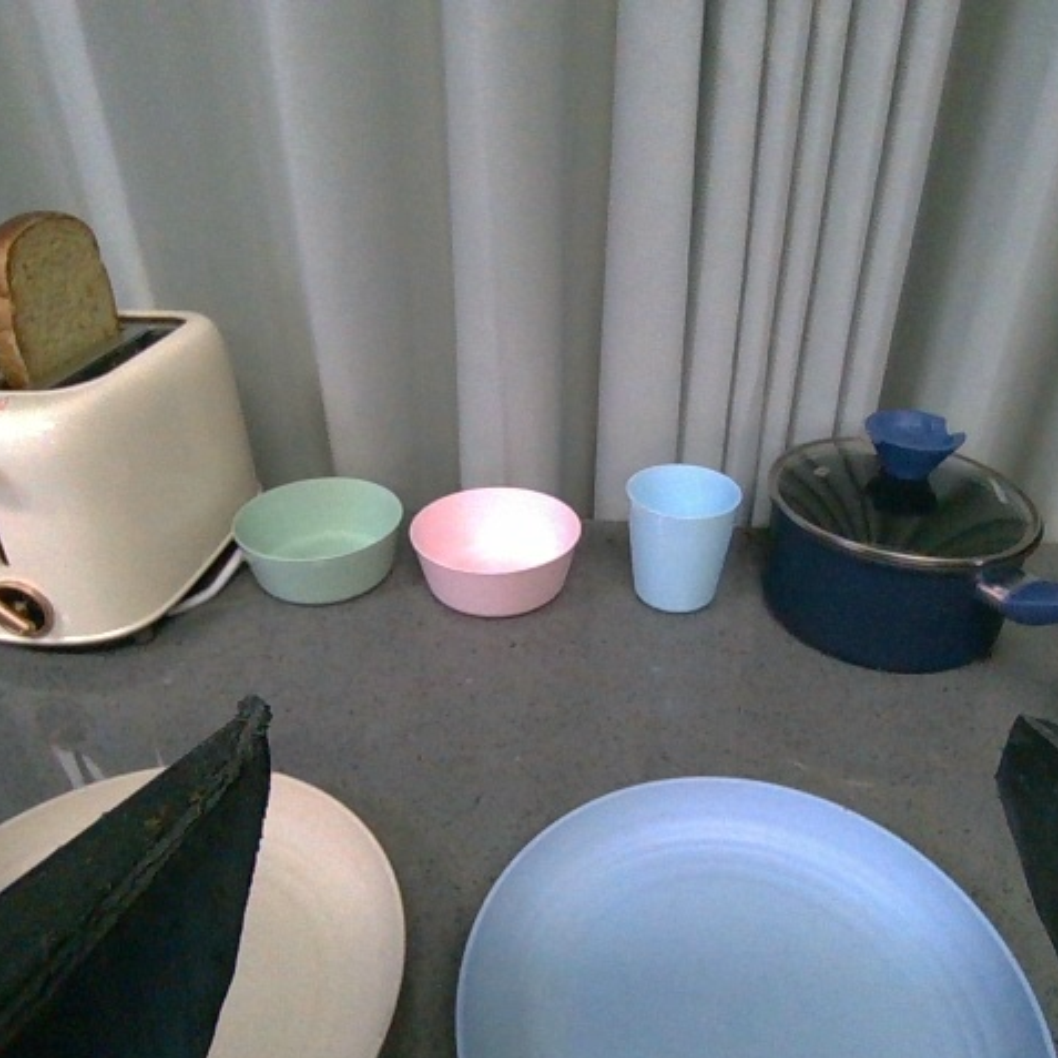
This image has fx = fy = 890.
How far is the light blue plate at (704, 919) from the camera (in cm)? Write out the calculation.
Real size: about 21.2 cm
Opposite edges: (475, 921), (988, 921)
Apparent size = 988 - 475 = 513 px
Distance = focal length * real size / apparent size = 890 * 21.2 / 513 = 36.8 cm
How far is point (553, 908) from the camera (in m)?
0.384
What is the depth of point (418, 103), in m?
0.588
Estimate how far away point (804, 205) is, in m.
0.573
